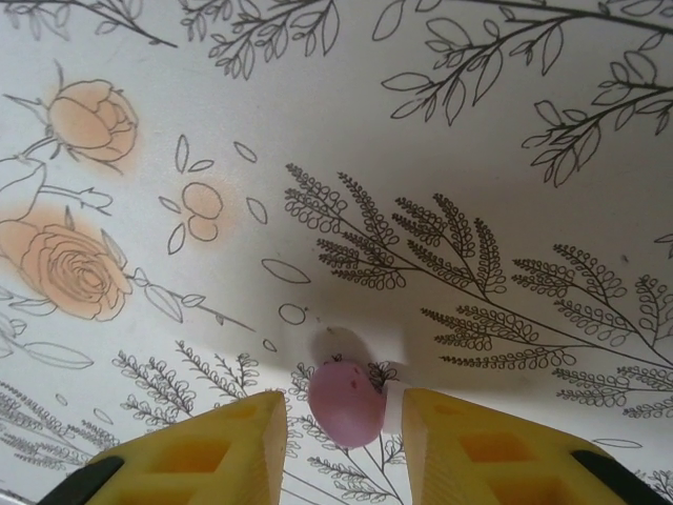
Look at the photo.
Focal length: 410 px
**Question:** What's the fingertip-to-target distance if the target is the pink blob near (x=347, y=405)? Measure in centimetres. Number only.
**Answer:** 0.1

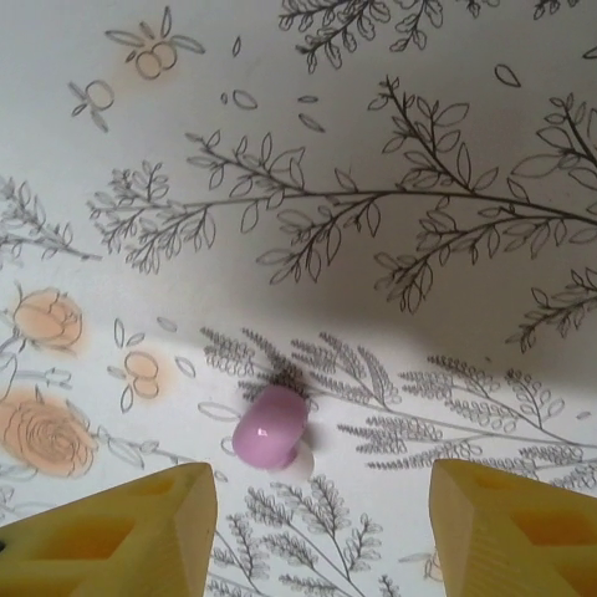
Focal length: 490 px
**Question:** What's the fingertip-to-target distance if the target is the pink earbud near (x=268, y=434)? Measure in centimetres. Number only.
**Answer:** 2.3

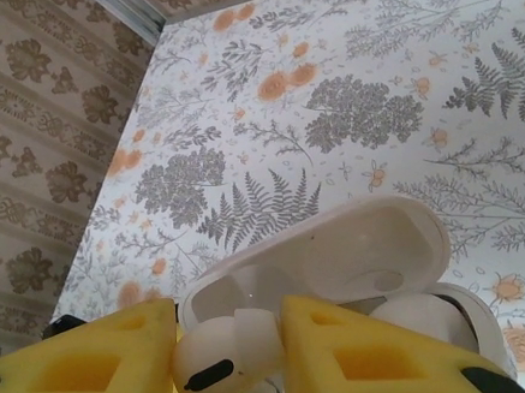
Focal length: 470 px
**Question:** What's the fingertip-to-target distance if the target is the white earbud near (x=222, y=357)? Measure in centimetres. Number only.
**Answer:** 1.0

